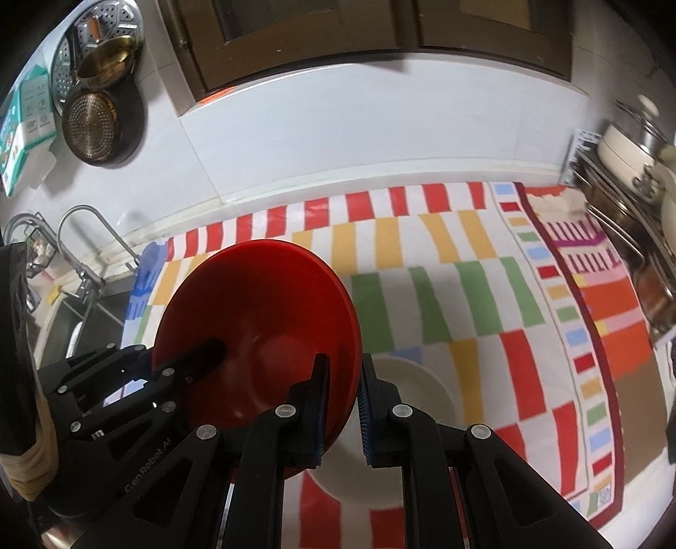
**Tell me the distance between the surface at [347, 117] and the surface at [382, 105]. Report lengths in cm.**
5.5 cm

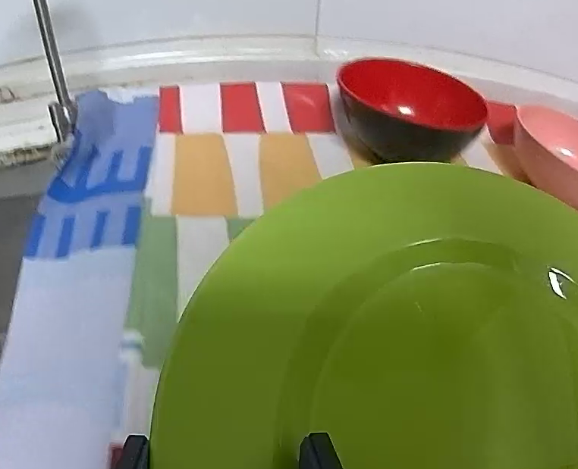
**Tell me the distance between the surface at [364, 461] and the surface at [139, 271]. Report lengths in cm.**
16.6 cm

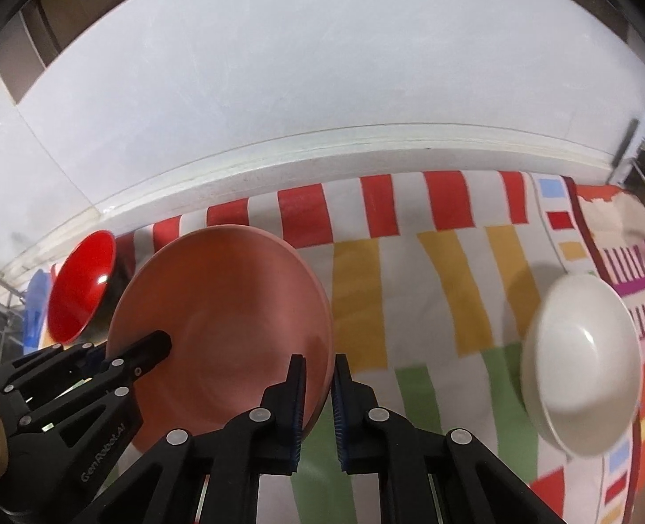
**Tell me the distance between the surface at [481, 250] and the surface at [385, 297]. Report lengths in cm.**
9.3 cm

